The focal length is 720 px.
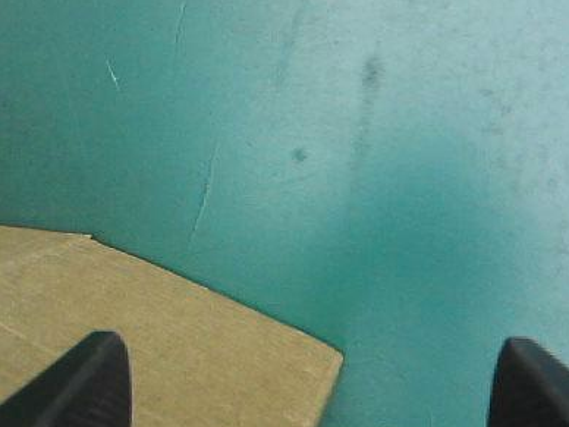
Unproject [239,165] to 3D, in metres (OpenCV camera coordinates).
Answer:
(-0.016, -0.017, 0.259)

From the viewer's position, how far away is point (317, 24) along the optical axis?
24.8cm

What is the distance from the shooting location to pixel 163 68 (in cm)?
26.1

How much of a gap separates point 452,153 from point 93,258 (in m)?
0.129

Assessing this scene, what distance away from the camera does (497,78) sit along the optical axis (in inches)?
9.36

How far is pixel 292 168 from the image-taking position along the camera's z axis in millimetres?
255

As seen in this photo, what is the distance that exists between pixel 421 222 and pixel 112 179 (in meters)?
0.114

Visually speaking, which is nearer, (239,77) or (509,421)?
(509,421)

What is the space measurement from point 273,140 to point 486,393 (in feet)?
0.375

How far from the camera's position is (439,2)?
9.41 inches

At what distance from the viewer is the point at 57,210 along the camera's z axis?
0.275 metres

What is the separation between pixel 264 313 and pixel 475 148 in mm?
94

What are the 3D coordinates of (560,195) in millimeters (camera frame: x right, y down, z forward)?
(91, -6, 237)

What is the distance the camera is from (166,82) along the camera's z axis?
261 mm

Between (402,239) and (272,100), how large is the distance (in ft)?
0.219

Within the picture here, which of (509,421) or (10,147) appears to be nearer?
(509,421)

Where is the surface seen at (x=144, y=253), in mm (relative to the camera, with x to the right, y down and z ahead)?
(-52, 15, 270)

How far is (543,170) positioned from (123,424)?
169mm

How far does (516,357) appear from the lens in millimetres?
109

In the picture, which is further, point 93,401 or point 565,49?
point 565,49

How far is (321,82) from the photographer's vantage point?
0.250 m
